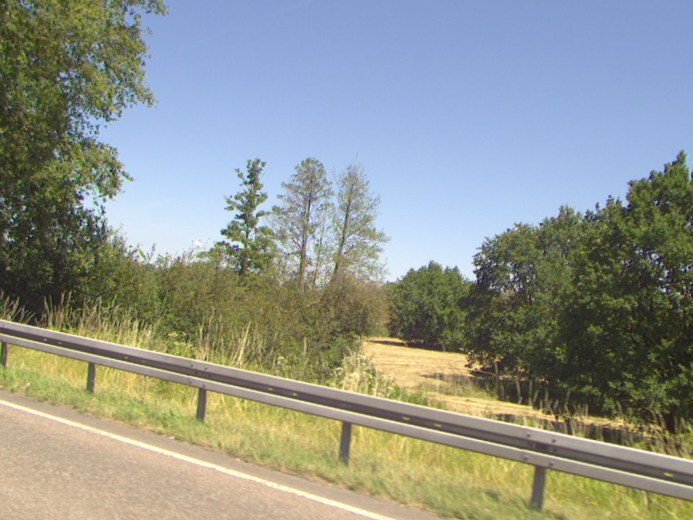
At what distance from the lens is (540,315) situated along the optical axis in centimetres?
4996

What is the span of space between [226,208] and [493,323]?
23702 mm

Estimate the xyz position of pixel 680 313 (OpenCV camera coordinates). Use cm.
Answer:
(1369, 212, 2786)

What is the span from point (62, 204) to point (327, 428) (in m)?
15.0

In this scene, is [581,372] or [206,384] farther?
[581,372]

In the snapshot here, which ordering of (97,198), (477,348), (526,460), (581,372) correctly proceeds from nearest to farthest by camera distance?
(526,460) < (97,198) < (581,372) < (477,348)

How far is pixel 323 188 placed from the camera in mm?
59648

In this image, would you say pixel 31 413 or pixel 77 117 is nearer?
pixel 31 413

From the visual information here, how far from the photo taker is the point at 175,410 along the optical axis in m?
8.88

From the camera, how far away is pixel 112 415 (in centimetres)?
767

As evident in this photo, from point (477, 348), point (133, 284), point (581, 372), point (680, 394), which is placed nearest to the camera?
point (133, 284)

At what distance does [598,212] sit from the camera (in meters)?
34.5

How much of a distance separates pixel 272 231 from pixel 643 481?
47.8 m

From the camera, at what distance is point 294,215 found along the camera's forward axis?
56999 millimetres

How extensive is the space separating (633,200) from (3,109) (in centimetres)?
2606

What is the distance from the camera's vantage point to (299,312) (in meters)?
31.5

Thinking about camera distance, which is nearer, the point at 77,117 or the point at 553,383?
the point at 77,117

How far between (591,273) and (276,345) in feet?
50.3

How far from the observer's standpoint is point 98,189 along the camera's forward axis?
21.9 m

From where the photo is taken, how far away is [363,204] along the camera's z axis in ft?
189

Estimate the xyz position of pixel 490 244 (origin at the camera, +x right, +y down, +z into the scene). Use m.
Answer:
(12.28, -1.17, 58.42)

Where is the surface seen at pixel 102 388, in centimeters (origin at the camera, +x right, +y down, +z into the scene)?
(-360, 183, 988)

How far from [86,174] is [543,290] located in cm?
3731
